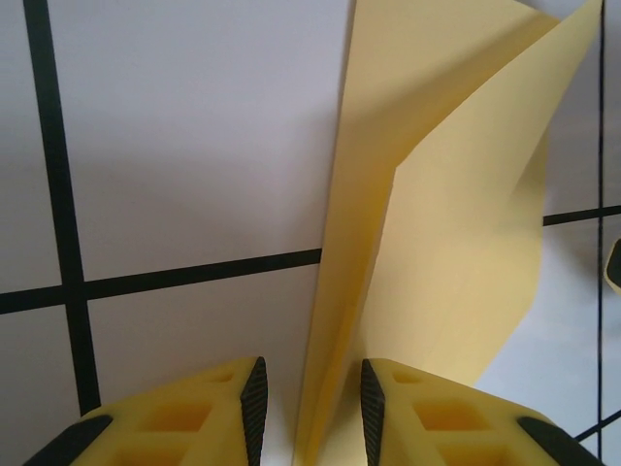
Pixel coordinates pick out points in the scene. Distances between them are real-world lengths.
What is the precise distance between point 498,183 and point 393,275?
56 millimetres

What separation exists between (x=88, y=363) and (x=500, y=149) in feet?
0.450

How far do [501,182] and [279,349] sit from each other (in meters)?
0.096

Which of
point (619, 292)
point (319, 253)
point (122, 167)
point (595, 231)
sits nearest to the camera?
point (122, 167)

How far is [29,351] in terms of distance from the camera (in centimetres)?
7.6

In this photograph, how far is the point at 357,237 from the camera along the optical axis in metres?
0.110

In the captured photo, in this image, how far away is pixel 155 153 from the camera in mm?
84

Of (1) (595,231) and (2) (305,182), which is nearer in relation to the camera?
(2) (305,182)

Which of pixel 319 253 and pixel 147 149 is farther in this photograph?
pixel 319 253

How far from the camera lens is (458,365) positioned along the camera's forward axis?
0.131 metres

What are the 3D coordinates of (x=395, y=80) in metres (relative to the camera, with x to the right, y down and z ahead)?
(0.025, -0.046, 0.112)

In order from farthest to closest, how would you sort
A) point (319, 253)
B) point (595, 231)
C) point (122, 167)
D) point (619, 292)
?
point (595, 231)
point (619, 292)
point (319, 253)
point (122, 167)

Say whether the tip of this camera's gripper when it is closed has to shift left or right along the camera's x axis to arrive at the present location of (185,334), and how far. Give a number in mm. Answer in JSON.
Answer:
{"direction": "left", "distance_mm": 30}

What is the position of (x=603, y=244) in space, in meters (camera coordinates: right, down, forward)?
(0.132, 0.004, 0.170)

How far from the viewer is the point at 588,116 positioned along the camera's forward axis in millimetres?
159

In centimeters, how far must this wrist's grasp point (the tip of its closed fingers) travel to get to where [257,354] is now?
1.6

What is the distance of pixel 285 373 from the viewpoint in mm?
102

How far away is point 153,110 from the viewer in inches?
3.30

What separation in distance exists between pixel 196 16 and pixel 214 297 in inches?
2.56

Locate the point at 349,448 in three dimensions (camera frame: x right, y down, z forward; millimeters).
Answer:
(12, 61, 109)

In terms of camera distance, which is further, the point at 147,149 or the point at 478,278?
the point at 478,278

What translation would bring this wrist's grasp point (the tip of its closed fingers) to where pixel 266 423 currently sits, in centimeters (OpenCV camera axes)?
(-1.3, 1.6, 0.7)

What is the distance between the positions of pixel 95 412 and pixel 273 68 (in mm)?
83

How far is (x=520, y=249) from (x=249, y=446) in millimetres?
119

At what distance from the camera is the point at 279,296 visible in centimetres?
10.0

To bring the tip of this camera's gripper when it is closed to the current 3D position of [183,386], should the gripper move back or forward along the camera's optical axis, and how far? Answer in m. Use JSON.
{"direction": "back", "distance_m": 0.019}

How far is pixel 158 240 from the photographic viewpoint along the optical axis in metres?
0.086
